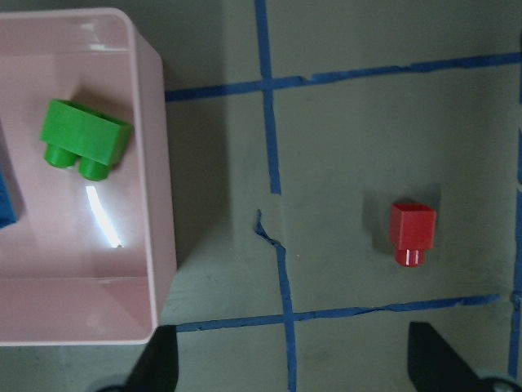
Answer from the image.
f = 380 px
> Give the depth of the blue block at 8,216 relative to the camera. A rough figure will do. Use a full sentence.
The camera's distance to the blue block at 8,216 comes out to 36 cm.
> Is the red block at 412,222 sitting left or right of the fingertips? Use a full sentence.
The lateral correction needed for the red block at 412,222 is to the right.
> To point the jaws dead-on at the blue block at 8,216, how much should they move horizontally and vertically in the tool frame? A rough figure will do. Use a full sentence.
Lining up the fingers on the blue block at 8,216 means moving them 25 cm to the left and 2 cm up.
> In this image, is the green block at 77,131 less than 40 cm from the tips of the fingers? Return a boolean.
true
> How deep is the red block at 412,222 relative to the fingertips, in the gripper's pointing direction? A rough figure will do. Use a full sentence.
The along-axis distance from the fingertips to the red block at 412,222 works out to 18 cm.
